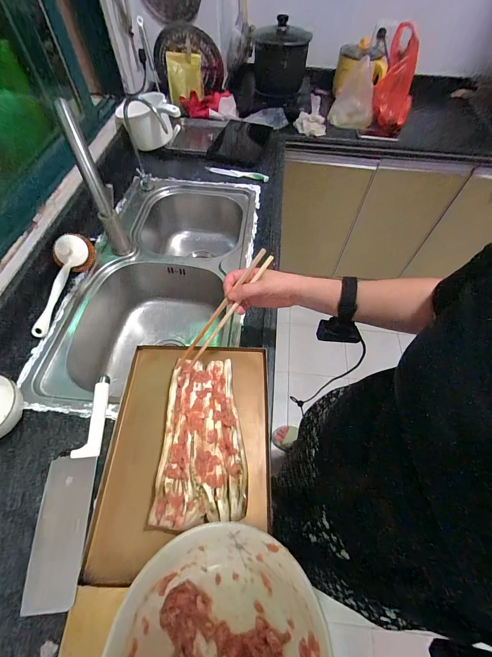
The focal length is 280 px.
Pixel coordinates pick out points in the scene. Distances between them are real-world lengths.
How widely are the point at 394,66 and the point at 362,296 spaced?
3.944 ft

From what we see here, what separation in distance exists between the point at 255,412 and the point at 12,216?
0.635m

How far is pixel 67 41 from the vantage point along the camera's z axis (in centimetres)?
72.7

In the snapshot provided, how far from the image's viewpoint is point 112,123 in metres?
0.882

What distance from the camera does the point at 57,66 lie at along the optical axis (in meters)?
0.710

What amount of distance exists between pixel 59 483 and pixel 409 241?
1528mm

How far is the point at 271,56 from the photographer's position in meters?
1.071

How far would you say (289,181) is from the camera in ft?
3.735

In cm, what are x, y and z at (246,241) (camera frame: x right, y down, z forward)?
(0.3, -22.3, 73.0)

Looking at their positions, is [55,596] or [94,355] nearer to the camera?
[55,596]

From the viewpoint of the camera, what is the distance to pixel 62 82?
0.743 m

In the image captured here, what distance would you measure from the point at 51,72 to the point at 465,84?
4.863 feet

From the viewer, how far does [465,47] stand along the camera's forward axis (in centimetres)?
107.8

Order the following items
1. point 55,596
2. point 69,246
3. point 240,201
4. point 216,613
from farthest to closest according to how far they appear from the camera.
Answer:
point 240,201 → point 69,246 → point 55,596 → point 216,613

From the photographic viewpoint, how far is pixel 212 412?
1.517 feet

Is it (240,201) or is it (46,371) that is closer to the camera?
(46,371)

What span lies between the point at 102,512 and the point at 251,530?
23.6 centimetres

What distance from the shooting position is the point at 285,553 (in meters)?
0.275

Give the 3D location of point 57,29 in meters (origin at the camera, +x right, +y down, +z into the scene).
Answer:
(-0.448, -0.714, 0.689)

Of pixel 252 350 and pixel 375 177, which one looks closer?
pixel 252 350

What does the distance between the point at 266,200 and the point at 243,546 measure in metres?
0.803

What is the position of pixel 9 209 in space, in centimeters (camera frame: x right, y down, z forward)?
(-48.3, -24.4, 58.6)

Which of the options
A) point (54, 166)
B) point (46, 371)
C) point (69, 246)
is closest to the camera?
point (46, 371)
